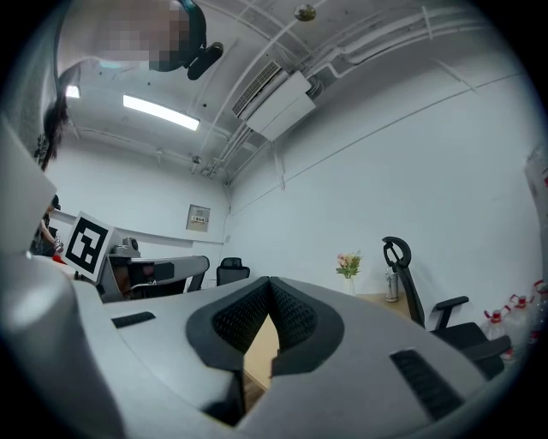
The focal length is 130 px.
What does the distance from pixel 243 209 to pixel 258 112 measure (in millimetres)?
1701

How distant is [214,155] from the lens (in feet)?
8.628

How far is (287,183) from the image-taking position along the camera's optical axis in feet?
5.808

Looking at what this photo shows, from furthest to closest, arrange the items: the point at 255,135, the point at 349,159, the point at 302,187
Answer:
1. the point at 255,135
2. the point at 302,187
3. the point at 349,159

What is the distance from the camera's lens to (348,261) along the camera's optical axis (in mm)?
616

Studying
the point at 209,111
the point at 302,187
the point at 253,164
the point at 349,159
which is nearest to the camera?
the point at 349,159

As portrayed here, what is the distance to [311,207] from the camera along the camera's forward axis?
1.404 metres

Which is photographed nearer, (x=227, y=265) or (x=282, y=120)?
(x=282, y=120)

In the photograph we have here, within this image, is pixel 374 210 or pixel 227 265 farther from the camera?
pixel 227 265

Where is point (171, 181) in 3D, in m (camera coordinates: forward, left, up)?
(2.337, 2.175, 0.725)

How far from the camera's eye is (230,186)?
10.799 ft

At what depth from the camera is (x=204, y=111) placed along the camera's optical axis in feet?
5.677

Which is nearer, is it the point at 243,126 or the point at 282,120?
the point at 282,120

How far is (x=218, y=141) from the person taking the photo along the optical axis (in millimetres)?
2309

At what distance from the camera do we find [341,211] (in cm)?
113.6

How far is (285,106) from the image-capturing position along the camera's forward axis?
53.97 inches

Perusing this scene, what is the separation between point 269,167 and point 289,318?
2.275 metres

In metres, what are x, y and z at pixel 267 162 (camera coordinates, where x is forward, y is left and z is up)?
(2.231, 0.084, 0.945)

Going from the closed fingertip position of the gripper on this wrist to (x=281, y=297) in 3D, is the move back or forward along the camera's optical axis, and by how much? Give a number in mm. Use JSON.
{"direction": "back", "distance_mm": 20}

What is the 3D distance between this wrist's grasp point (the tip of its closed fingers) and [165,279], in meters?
0.123

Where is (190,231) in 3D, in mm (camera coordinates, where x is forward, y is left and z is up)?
(2391, 1681, -334)

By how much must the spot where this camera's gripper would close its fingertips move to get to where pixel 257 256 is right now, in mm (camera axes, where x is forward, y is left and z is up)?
(1841, 226, -600)

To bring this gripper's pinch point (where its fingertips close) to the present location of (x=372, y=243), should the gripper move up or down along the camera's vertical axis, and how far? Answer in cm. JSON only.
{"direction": "down", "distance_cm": 17.4}

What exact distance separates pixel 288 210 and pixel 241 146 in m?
1.594

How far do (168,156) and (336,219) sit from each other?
337.8cm

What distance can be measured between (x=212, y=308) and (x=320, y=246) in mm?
1309

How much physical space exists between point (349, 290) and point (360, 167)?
3.461ft
